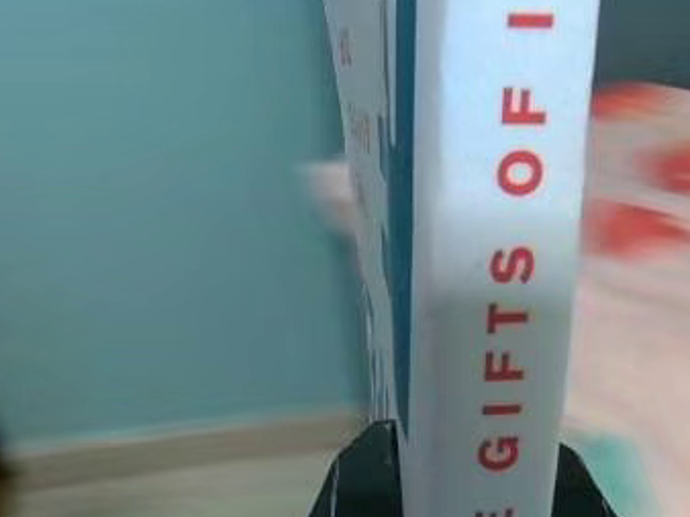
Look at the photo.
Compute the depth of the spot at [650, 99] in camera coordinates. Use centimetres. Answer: 52.3 cm.
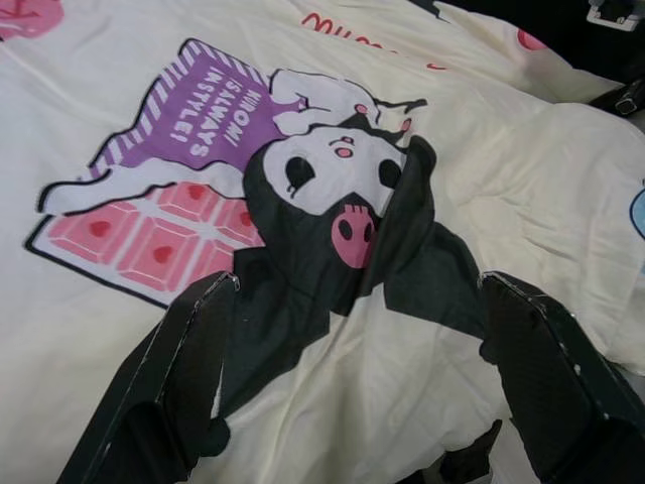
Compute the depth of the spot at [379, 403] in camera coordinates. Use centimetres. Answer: 20.5 cm.
